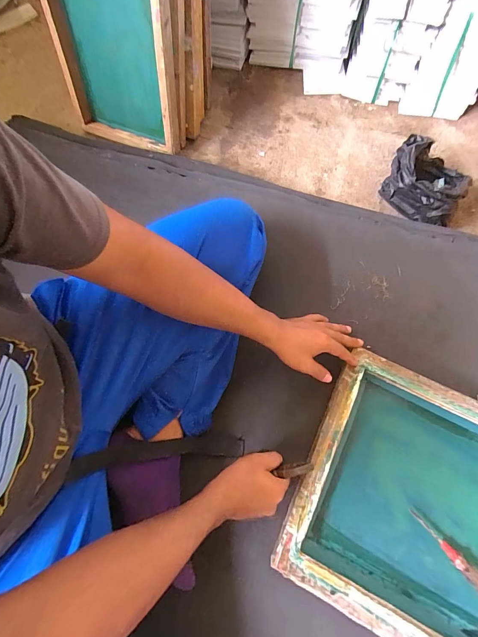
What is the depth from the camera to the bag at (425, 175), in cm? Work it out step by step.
Opposite edges: (394, 153), (465, 196)
Real size parallel to the image plane ≈ 18.5 cm
Size in pixels = sqrt((465 - 394)^2 + (196 - 153)^2) = 83 px
Focal length ≈ 330 px
Depth = focal length * real size / size in pixels = 330 * 18.5 / 83 = 73.6 cm
